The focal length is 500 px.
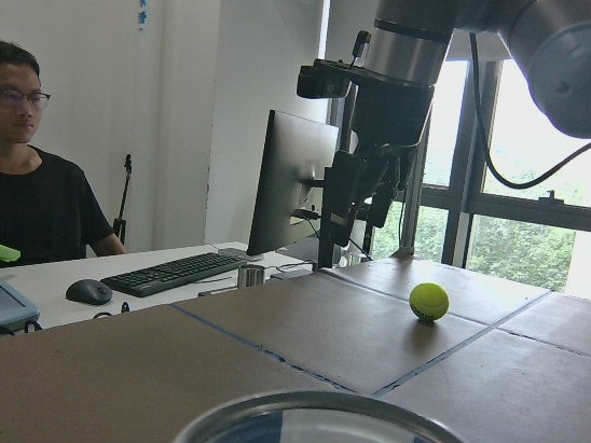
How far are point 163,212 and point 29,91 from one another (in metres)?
1.330

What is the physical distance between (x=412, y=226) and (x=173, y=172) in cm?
158.6

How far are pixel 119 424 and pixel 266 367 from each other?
8.13 inches

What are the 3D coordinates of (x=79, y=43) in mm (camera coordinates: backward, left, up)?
(-2546, 1090, 898)

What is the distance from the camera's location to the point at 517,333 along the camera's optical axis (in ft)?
2.817

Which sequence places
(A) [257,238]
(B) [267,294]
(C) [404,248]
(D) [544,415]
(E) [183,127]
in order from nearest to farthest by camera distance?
(D) [544,415], (B) [267,294], (A) [257,238], (C) [404,248], (E) [183,127]

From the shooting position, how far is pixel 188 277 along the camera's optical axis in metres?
1.306

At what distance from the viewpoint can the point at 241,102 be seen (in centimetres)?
254.9

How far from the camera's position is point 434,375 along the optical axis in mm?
658

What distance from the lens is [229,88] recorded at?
246.7 centimetres

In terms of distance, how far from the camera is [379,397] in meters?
0.582

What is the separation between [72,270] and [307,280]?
672mm

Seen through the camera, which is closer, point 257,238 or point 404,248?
point 257,238

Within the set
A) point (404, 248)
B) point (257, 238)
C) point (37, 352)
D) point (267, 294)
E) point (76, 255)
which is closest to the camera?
point (37, 352)

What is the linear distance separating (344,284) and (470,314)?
0.863 ft

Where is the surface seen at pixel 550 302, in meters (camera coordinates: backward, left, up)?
(-1.080, -0.551, -0.175)

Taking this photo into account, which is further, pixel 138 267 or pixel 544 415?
pixel 138 267

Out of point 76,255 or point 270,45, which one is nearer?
point 76,255

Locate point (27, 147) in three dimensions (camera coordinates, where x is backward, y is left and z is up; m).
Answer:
(-1.491, 0.795, 0.221)

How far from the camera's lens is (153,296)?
1.169 meters

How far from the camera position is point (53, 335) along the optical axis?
668 mm

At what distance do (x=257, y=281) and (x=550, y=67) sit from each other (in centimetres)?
75.6

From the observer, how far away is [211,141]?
244.1 centimetres
